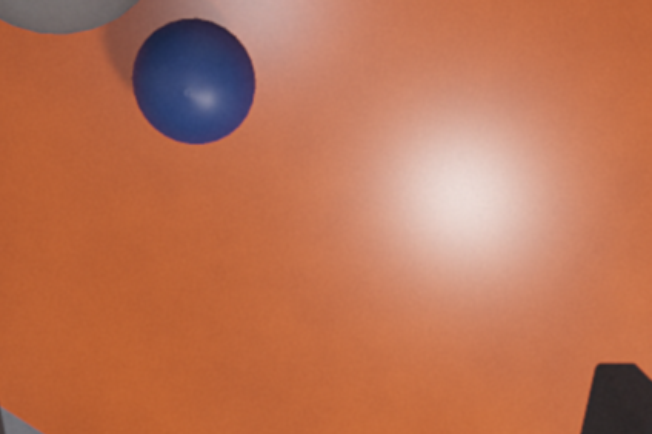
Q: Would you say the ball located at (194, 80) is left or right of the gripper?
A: Left.
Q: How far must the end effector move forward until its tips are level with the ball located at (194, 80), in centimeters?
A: Around 10.3 centimeters to go.
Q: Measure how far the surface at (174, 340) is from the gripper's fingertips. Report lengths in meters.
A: Something like 0.165 meters.
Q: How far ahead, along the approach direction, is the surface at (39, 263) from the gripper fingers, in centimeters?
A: I'd say 14.0 centimeters.
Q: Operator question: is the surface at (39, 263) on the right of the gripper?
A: No.
